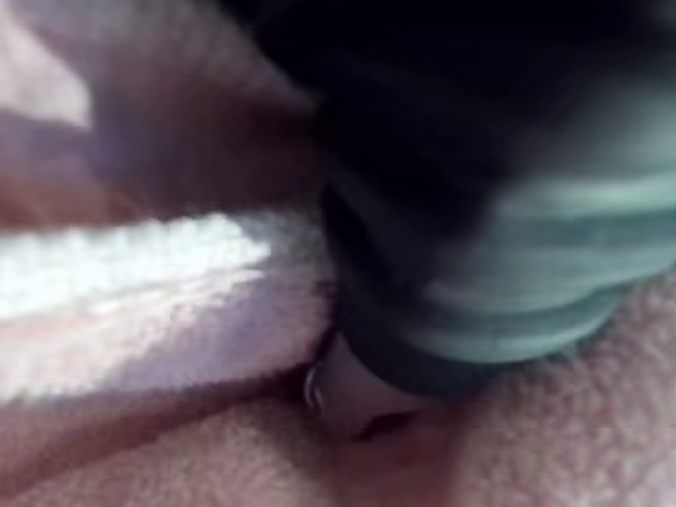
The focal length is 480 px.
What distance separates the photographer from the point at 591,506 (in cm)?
8.4

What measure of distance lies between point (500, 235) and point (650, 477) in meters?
0.051

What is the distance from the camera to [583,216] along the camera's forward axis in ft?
0.290

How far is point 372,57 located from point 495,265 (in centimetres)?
4.1

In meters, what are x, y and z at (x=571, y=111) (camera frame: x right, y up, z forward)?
(0.028, 0.017, 0.066)

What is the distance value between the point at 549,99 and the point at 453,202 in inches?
0.67

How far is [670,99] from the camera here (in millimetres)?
70

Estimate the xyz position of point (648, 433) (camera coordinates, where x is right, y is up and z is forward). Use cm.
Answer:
(5.4, -3.2, 8.8)

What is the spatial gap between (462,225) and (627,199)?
0.115 feet

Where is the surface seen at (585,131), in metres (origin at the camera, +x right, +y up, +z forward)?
(0.032, 0.015, 0.070)

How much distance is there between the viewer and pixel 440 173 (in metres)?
0.075

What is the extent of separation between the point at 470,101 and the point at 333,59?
0.089 ft

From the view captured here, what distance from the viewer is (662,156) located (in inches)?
3.17

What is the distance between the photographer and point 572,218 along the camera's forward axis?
0.088 meters

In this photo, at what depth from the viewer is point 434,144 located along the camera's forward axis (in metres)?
0.074

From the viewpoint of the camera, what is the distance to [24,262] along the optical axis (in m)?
0.090

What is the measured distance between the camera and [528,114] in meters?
0.066

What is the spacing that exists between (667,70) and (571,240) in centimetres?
3.1
